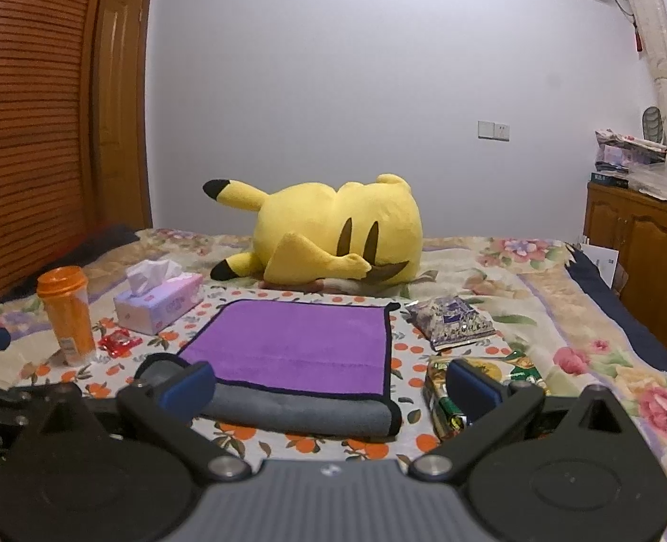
Operator: I need to know if the spot at (106, 417) is closer than 0.11 metres to the camera.
Robot: Yes
Operator: Can you tell if the spot at (610, 181) is closer to the camera than the spot at (186, 174)?
Robot: Yes
Operator: camera-to-spot at (464, 167) minus camera-to-spot at (184, 275)?
Robot: 1.05 metres
Operator: Does the spot at (309, 441) fall at a range of less than 0.59 metres from the camera?
Robot: Yes
Operator: Give me the direct distance from the spot at (186, 174) to the spot at (106, 417).
Robot: 2.12 metres
Operator: Straight-line distance, the spot at (184, 275) to the spot at (309, 441)?
Robot: 0.42 metres
Operator: How far would I have to move to get from the spot at (584, 32) to the spot at (464, 167) in a straight line?
Robot: 1.19 metres
